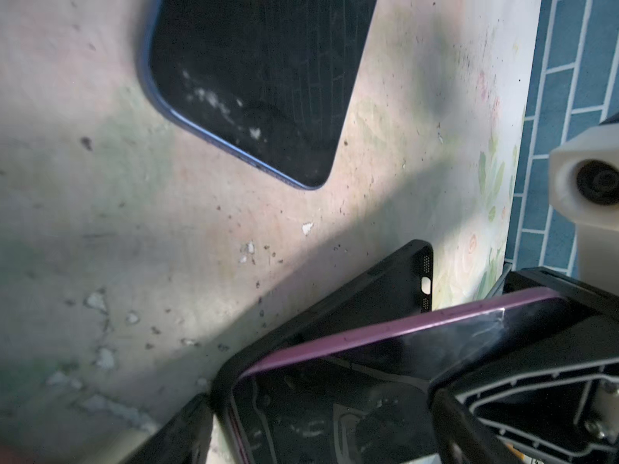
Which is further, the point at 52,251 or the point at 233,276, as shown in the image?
the point at 233,276

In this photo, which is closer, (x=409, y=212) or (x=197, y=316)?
(x=197, y=316)

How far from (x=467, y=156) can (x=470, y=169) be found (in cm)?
1.6

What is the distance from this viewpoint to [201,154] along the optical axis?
0.284 ft

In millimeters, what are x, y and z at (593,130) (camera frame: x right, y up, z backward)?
(99, 33, -89)

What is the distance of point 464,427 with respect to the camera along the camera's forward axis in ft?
0.219

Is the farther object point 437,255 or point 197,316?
point 437,255

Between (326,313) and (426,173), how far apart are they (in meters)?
0.138

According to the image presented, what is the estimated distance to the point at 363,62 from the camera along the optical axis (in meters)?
0.135

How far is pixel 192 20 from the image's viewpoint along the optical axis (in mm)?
75

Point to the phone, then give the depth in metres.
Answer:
(400, 330), 0.092 metres

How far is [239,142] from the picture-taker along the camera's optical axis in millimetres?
86

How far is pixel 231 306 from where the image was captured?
9.8cm

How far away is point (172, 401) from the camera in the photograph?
0.086 metres

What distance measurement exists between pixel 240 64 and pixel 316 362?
94 millimetres

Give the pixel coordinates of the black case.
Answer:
[380,291]

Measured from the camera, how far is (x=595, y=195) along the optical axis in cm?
8.4

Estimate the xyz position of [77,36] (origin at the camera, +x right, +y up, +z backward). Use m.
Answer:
(-0.053, 0.042, -0.066)

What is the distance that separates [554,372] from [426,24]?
0.622 ft
